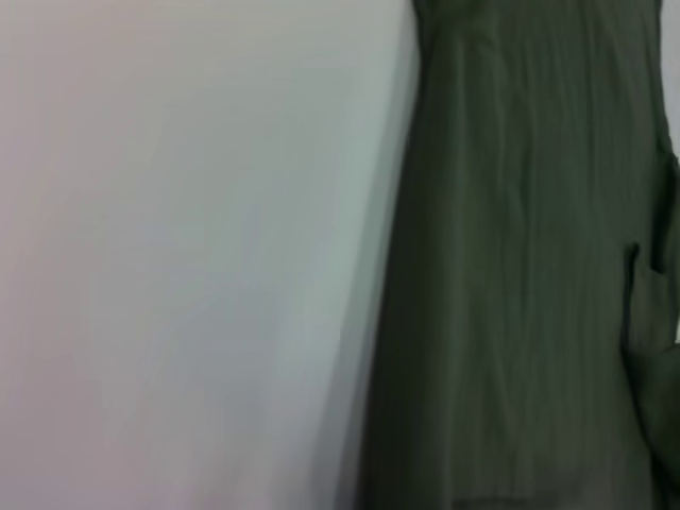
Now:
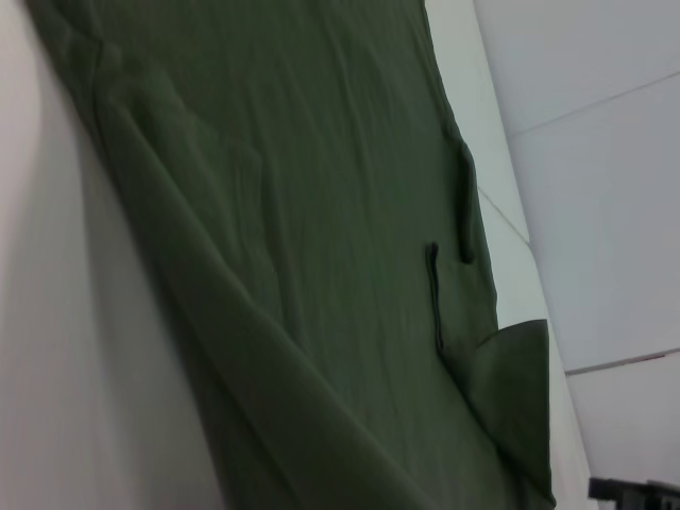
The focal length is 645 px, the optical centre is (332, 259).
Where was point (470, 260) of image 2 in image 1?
[662, 272]
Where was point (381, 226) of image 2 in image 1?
[597, 211]
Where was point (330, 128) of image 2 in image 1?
[574, 105]
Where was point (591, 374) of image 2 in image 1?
out of view
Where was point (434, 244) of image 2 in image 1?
[635, 245]
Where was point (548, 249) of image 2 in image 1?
out of view
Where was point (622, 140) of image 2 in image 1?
out of view
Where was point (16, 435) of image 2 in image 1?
[354, 269]
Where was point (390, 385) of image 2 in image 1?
[583, 357]
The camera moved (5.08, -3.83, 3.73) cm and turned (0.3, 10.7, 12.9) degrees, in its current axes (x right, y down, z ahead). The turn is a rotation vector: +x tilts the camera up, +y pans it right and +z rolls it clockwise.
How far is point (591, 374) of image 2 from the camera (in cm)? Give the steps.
Match in image 1: out of view, so can't triangulate
Depth by eye ≈ 90.2 cm
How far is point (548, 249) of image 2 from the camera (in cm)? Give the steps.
Match in image 1: out of view, so can't triangulate
Depth by eye ≈ 96.5 cm
